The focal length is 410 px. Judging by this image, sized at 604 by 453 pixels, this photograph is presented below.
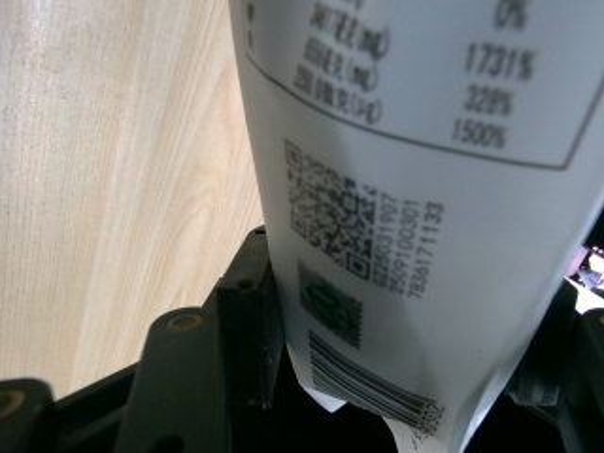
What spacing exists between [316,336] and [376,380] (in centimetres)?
1.4

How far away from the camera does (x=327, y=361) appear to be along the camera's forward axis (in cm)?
8.2

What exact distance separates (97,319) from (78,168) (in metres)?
0.101

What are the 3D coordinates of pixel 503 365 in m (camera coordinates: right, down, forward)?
(0.035, 0.024, 0.069)

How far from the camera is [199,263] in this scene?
29.4 cm

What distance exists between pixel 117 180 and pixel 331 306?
16.9cm

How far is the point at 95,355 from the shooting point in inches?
10.40

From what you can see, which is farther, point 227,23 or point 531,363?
point 227,23

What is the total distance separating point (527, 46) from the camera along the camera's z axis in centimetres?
3.7

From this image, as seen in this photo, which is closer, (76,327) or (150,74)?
(150,74)

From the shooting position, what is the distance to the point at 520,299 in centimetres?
5.8

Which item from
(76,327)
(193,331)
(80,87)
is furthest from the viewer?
(76,327)

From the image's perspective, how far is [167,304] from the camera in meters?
0.292

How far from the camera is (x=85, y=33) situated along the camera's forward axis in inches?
6.39

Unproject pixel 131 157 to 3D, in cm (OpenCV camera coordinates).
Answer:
(-8.2, -3.3, 20.7)

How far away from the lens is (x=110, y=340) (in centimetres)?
26.6

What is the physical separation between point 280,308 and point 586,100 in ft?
0.210

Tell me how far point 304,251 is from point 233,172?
0.696ft

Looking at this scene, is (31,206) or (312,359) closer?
(312,359)

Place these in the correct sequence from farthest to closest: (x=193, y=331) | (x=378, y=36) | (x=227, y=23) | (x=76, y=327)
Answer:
(x=76, y=327), (x=227, y=23), (x=193, y=331), (x=378, y=36)

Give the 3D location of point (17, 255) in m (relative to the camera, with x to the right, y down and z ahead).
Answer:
(-0.124, 0.013, 0.191)

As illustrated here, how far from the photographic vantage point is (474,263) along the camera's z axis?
0.054 metres

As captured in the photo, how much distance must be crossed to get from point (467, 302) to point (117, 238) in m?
0.208
